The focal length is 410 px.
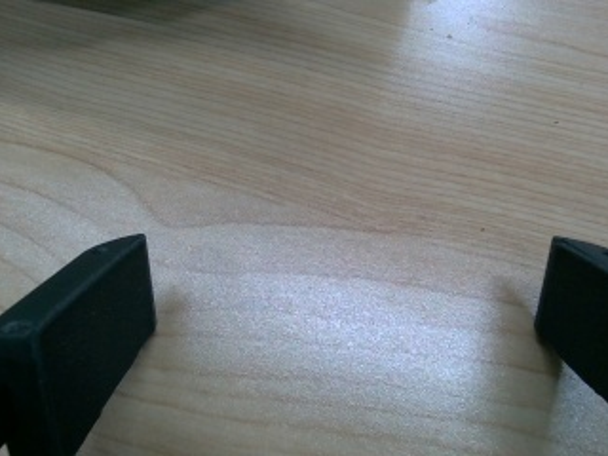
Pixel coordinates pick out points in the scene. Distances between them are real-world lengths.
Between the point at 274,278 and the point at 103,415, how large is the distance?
0.158 ft

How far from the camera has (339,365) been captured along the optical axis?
0.095 m

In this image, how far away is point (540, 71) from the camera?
0.451 ft

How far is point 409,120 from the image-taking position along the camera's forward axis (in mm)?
128

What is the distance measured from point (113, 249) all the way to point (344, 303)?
54 millimetres

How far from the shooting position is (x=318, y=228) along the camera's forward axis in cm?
11.1

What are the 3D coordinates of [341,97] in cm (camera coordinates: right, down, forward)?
(1.2, -4.2, 13.2)

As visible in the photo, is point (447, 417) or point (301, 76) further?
point (301, 76)

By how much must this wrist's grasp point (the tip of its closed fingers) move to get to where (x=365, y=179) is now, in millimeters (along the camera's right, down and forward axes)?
(8, -20, 6)

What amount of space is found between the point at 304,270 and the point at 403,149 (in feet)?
0.160

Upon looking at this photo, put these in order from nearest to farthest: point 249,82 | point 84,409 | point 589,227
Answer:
point 84,409, point 589,227, point 249,82

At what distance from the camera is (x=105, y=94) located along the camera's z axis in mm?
132

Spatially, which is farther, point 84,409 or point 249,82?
point 249,82

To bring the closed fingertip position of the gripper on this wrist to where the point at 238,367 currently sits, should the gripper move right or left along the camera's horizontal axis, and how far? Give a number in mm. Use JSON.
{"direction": "left", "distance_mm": 25}

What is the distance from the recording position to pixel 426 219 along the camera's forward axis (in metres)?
0.113

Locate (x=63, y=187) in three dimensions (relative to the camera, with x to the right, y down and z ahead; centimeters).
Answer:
(-6.8, -1.2, 11.6)

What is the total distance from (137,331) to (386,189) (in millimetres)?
74

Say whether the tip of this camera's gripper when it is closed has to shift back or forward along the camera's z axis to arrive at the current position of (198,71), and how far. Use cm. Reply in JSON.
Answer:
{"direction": "forward", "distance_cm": 2.5}

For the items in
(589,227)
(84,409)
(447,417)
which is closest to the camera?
(84,409)

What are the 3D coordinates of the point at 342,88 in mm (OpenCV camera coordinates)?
(13, -45, 134)

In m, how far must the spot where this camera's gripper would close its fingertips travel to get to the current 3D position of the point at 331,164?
0.026

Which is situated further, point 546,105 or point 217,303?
point 546,105

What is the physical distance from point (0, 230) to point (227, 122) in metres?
0.068

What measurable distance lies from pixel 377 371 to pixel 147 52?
12.6 cm

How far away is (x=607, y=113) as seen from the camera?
13.0 cm

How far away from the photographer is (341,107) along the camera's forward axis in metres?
0.130

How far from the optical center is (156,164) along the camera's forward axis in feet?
0.394
